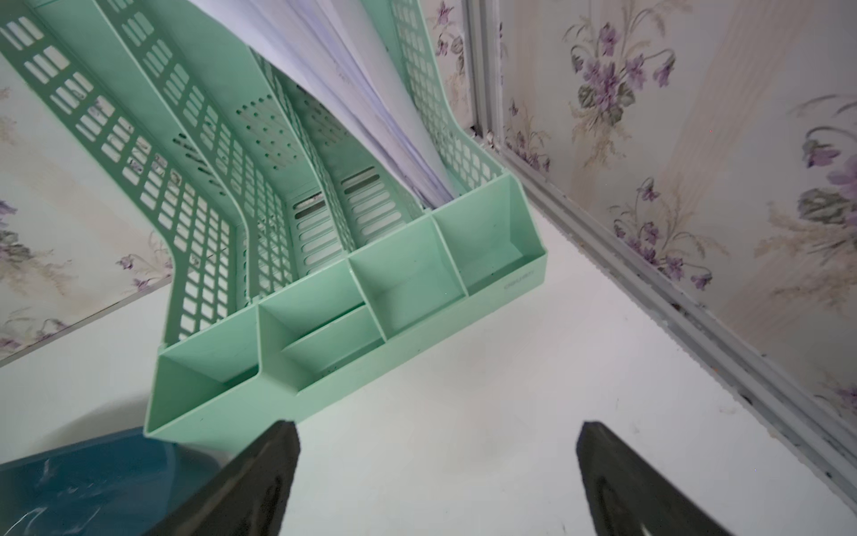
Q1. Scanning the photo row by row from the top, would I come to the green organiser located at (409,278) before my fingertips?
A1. Yes.

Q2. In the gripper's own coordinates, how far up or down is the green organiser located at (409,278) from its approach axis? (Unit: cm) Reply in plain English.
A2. For the arm to point straight at the green organiser located at (409,278), its up/down shift in the gripper's own frame is 6.0cm down.

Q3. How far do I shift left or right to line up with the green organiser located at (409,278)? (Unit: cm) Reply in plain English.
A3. Measured left/right from the fingertips, the green organiser located at (409,278) sits 2.3cm left.

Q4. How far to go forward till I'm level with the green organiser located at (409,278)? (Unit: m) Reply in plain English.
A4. The green organiser located at (409,278) lies ahead of the gripper tips, along the gripper axis, by 0.209m.

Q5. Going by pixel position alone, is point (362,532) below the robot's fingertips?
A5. Yes.

